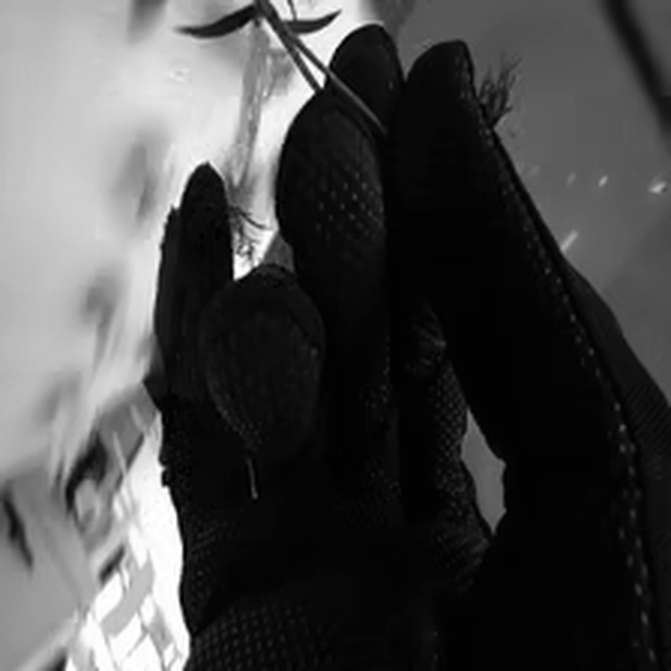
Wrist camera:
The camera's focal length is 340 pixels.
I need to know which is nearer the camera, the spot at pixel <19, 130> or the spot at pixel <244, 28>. The spot at pixel <19, 130>.
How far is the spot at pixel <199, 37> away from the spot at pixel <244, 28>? 2.9 centimetres.
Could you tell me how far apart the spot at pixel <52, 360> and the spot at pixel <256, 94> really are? 16.1 centimetres.
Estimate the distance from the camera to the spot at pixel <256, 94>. 22.8 centimetres.
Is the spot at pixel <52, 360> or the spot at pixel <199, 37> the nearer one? The spot at pixel <199, 37>.
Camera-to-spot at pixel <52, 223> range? 16.1 centimetres.
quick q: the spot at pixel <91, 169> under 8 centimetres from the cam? No.
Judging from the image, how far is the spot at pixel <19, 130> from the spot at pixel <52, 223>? 3.5 centimetres.
